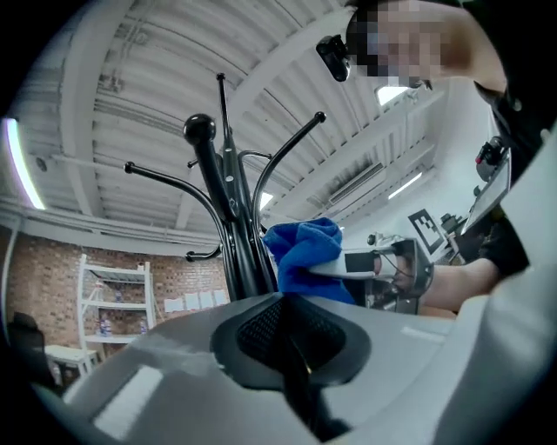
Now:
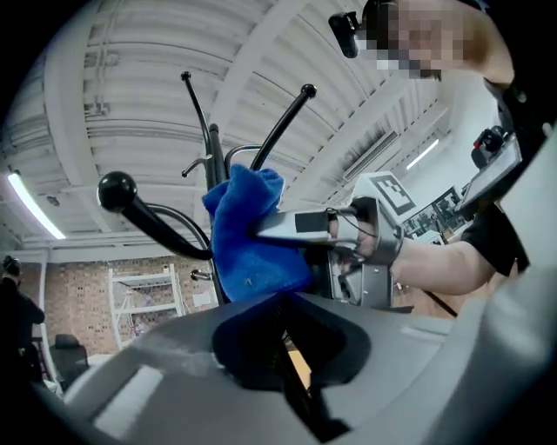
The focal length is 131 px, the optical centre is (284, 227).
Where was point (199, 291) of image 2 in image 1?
[172, 296]
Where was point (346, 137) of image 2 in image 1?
[336, 164]
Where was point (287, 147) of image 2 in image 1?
[281, 164]
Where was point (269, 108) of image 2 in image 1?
[270, 125]
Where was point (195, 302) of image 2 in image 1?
[166, 307]
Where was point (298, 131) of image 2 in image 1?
[293, 151]
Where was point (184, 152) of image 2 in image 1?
[183, 151]
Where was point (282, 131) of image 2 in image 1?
[289, 149]
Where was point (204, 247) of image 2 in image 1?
moved
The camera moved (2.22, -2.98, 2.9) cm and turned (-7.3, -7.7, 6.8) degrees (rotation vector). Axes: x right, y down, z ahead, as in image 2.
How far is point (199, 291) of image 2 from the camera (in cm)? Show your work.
Match in image 1: (172, 296)
Lens distortion: too large to triangulate
Depth ≈ 201.8 cm
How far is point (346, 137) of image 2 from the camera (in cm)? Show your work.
Match in image 1: (336, 164)
Lens distortion: too large to triangulate
Depth ≈ 167.4 cm
